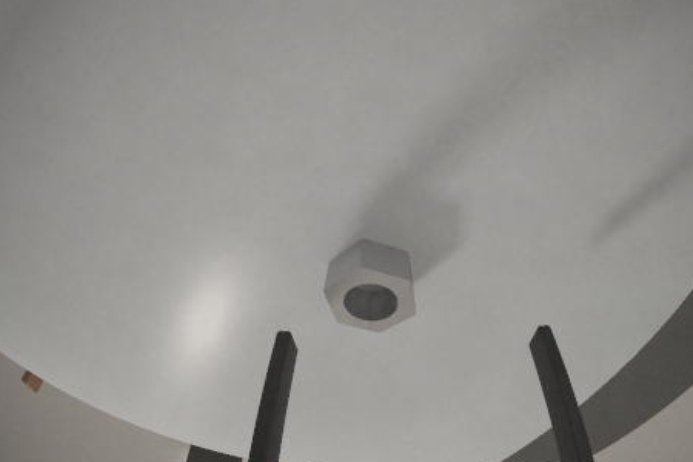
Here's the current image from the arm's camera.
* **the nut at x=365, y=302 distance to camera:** 133 millimetres.
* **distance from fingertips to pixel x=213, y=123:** 108 millimetres.
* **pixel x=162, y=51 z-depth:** 71 millimetres.
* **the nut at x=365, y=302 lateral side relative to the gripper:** Left.
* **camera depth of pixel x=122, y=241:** 119 millimetres.
